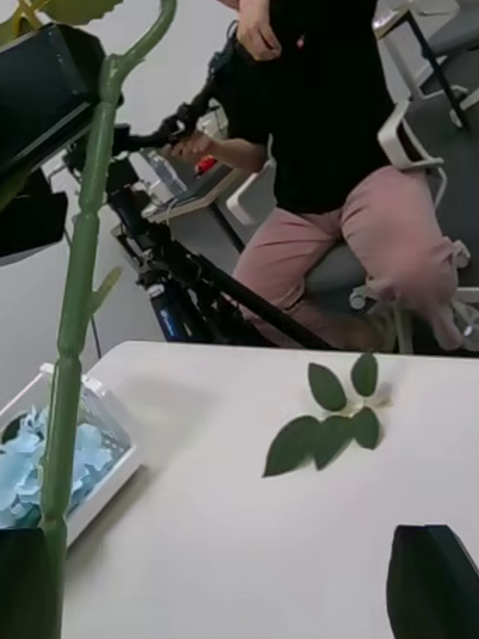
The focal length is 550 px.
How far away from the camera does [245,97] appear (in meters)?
1.413

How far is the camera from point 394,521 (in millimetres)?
434

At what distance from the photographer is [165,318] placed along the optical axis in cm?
113.0

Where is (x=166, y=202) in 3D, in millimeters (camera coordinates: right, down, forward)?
(-291, -466, 2161)

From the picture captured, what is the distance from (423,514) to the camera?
16.68 inches

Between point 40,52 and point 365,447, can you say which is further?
point 365,447

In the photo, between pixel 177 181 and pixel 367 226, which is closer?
pixel 367 226

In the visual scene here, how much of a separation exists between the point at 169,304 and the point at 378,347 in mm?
881

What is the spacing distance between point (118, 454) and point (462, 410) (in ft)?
1.313

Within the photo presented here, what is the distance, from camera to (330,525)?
0.465 metres

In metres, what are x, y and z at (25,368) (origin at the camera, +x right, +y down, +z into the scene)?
(-0.916, 0.209, 2.342)

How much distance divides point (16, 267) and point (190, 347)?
5.573ft

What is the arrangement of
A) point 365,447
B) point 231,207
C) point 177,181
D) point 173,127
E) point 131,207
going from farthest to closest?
1. point 177,181
2. point 231,207
3. point 173,127
4. point 131,207
5. point 365,447

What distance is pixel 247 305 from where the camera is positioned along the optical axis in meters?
1.209

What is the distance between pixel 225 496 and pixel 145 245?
22.07 inches

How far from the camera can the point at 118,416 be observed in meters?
0.661

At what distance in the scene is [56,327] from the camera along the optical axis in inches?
95.56

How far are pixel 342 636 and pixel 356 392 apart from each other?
0.752ft

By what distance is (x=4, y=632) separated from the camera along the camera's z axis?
8.3cm

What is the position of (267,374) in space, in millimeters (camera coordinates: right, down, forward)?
(34, 67, 700)

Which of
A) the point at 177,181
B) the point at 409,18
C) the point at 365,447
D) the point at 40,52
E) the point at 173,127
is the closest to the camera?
the point at 40,52

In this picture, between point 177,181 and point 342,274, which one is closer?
point 342,274

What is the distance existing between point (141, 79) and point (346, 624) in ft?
8.496
